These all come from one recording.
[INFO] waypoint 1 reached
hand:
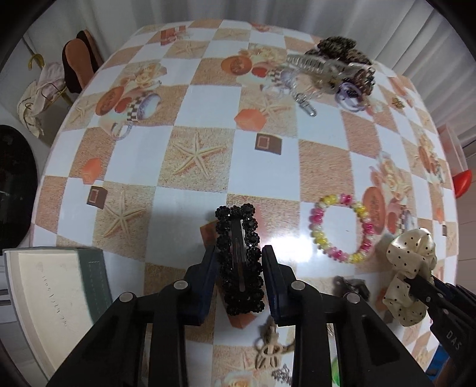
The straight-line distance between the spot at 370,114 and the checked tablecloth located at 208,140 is 23.7 centimeters.
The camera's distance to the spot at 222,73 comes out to 18.9 centimeters.
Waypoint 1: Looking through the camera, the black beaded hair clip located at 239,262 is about 11.7 centimeters away.
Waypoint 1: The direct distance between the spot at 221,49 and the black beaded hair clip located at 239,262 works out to 28.7 centimeters.
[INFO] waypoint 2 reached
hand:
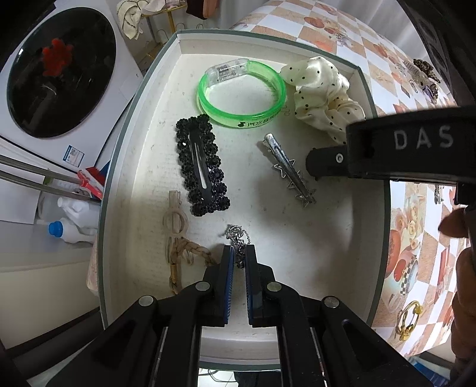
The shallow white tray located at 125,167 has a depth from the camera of 11.8 centimeters.
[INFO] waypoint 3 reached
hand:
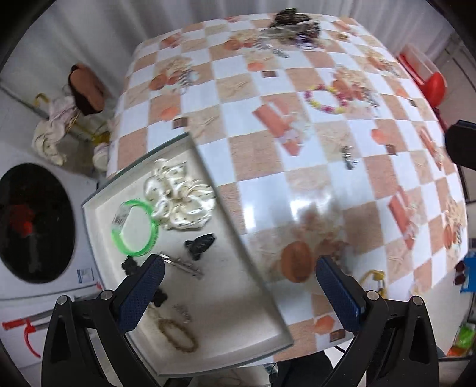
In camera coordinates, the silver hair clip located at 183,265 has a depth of 21.3 centimeters.
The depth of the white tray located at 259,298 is 20.4 centimeters.
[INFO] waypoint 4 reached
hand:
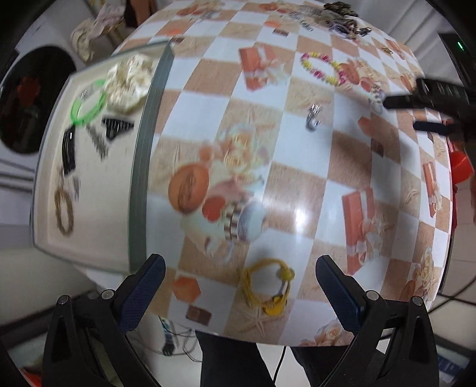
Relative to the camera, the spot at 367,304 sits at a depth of 5.6 centimeters.
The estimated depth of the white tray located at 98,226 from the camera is 16.9 centimeters.
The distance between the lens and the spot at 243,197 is 18.1 centimeters.
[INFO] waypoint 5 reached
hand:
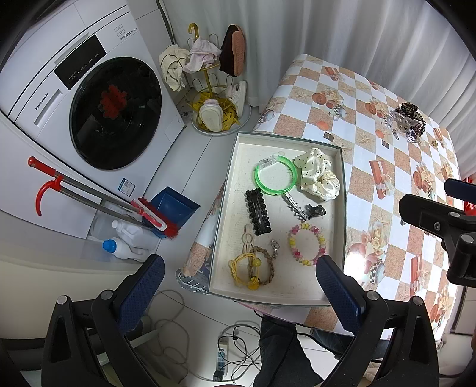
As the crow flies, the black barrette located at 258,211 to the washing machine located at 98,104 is 66.9 centimeters.
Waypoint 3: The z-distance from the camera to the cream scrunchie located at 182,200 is 20.4 centimeters.
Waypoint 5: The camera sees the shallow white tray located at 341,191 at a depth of 29.6 centimeters.
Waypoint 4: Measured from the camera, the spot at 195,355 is 66.4 centimeters away.
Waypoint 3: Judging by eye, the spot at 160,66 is 29.1 centimeters from the camera.
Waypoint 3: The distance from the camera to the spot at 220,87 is 26.5 centimeters.
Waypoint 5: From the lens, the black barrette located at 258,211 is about 31.1 centimeters away.
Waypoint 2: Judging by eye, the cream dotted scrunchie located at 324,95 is 11.1 centimeters from the camera.
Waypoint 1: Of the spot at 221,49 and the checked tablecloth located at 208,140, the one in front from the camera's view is the checked tablecloth located at 208,140.
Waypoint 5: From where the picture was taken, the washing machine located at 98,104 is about 44.2 centimeters away.
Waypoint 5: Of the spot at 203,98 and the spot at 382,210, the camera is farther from the spot at 203,98.
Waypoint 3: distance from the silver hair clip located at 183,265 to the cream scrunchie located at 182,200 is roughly 8.2 centimeters
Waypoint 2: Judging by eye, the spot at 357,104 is 12.7 centimeters from the camera.
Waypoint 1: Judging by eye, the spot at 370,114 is 19.7 centimeters from the camera.
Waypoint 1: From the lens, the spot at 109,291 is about 12.2 centimeters away.
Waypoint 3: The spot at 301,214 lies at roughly 22.1 centimeters from the camera.
